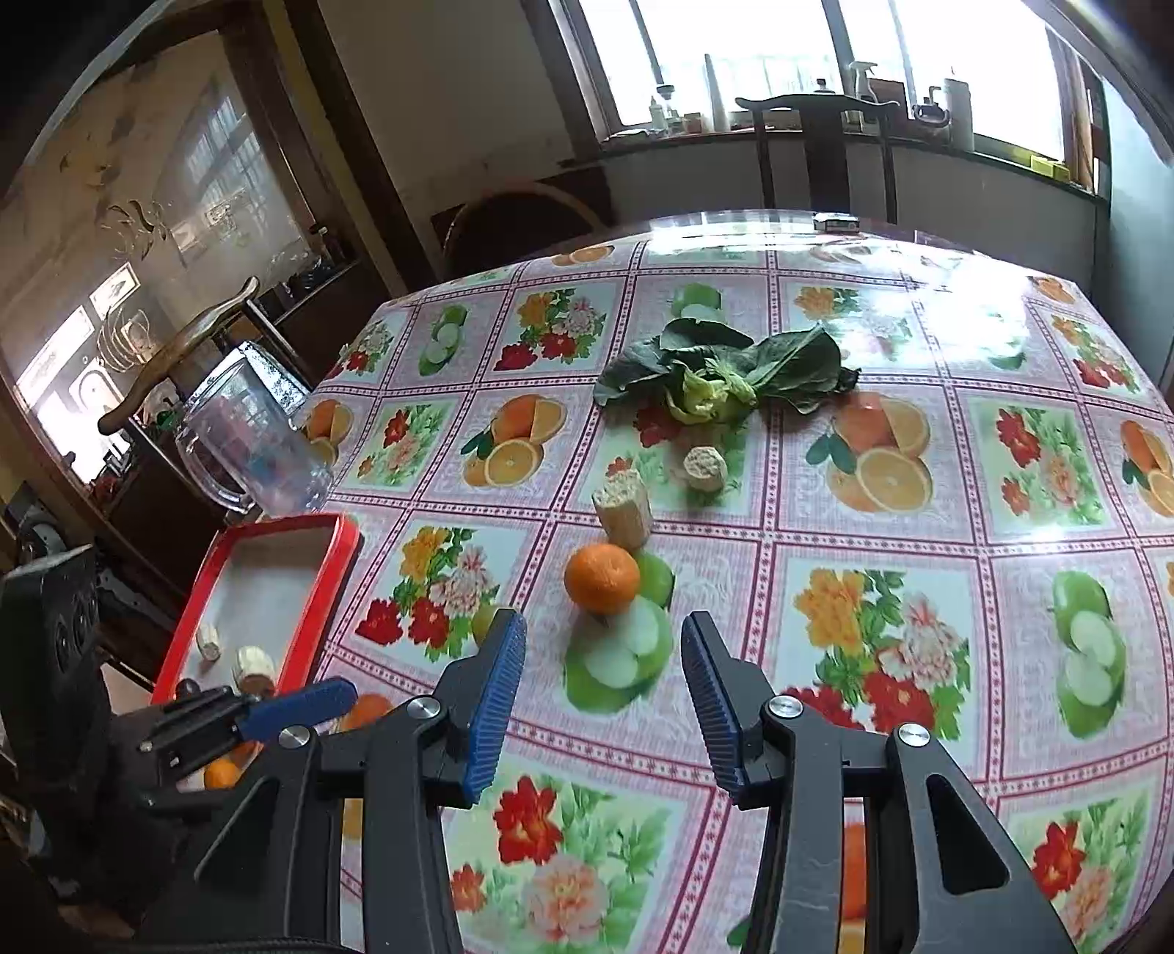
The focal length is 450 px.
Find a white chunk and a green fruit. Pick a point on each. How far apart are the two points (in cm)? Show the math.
White chunk: at (703, 465), depth ~ 23.7 cm
Green fruit: at (658, 581), depth ~ 22.2 cm
Difference in the image plane ~ 6.5 cm
Depth difference = 23.7 - 22.2 = 1.5 cm
Distance = sqrt(difference in the image plane**2 + depth difference**2) = sqrt(6.5**2 + 1.5**2) = 6.7 cm
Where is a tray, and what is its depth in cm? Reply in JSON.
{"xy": [271, 581], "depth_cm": 30.8}
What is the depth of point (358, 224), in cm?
123.9
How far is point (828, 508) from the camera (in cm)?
21.7
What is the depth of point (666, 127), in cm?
106.6
